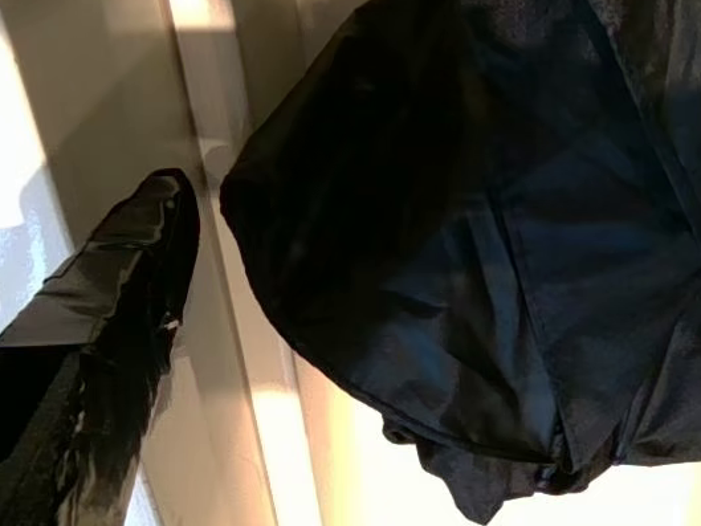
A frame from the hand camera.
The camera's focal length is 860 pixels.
the depth at point x=196, y=33?
A: 686 mm
B: 80 mm
C: 164 mm
D: 336 mm
C

What's the as-the-crow-flies distance from point x=196, y=33 to point x=591, y=170?
A: 78 mm
B: 42 mm
C: 262 mm
D: 143 mm
A

I want to know how far point x=473, y=206 is from the camera.
A: 79 mm
B: 336 mm
C: 163 mm
C

distance camera point x=366, y=338
A: 175 mm
B: 269 mm
A

How far back is point x=512, y=361 relative to point x=591, y=170, as seen by the camera?
A: 14 mm
B: 7 mm
C: 27 mm
C

Q: distance between point x=277, y=375 and point x=512, y=361?
A: 61 mm
B: 24 mm
C: 38 mm
A

Please identify which of point x=277, y=375 and point x=354, y=429 is nearest the camera.
A: point x=277, y=375
B: point x=354, y=429
A

how far away is point x=473, y=206 from point x=366, y=338
A: 35 mm
B: 9 mm
C: 68 mm
D: 18 mm
A

